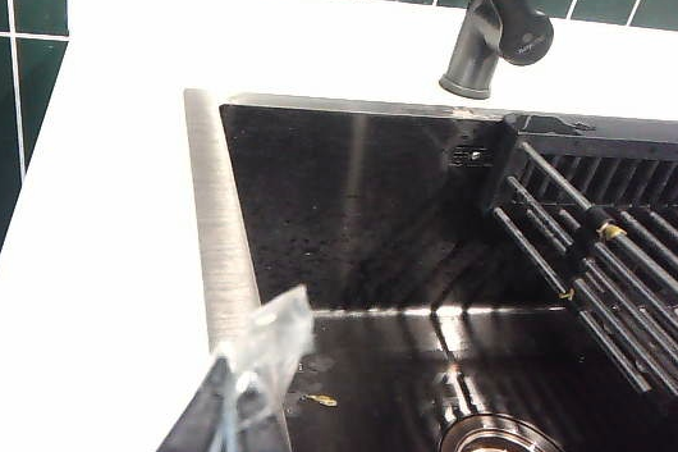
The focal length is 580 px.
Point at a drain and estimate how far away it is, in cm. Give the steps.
Pixel: (481, 434)
Endpoints: (444, 434), (544, 434)
Span in pixels = 544 - 444 = 100 px
Physical span ≈ 8.3 cm
Distance from the camera = focal length * physical span / span in pixels = 580 * 8.3 / 100 = 48.1 cm
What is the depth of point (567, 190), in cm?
41.0
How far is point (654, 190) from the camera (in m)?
0.52
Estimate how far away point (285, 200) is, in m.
0.47
